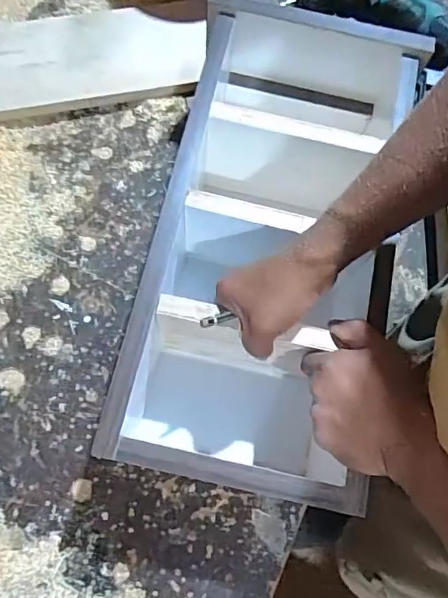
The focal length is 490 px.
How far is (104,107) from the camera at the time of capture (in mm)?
644

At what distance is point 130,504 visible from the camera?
1.646 ft

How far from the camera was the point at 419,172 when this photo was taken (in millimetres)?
321

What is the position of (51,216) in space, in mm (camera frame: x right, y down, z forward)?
(-211, -101, 598)

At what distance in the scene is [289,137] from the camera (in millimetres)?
479

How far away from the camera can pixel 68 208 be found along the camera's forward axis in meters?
0.601

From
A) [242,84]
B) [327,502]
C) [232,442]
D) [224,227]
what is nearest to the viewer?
[327,502]

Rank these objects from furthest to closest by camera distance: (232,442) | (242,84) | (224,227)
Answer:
(242,84) > (232,442) > (224,227)

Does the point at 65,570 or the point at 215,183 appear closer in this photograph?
the point at 65,570

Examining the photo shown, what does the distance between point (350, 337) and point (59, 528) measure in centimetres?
34.3

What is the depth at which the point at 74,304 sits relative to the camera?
22.25 inches

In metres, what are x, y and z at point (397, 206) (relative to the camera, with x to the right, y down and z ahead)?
(0.121, -0.065, 0.340)

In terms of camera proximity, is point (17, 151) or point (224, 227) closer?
point (224, 227)

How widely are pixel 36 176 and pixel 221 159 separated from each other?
9.57 inches

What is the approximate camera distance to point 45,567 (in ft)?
1.573

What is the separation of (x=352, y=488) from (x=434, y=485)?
7.6cm

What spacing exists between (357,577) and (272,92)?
630mm

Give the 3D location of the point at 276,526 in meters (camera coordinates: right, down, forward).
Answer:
(0.054, 0.232, 0.505)

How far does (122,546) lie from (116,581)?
0.101 ft

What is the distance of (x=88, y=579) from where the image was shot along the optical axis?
1.573 ft

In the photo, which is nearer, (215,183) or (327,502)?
(327,502)

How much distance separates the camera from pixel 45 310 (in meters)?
0.562

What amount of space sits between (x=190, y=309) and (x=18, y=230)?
0.957 feet
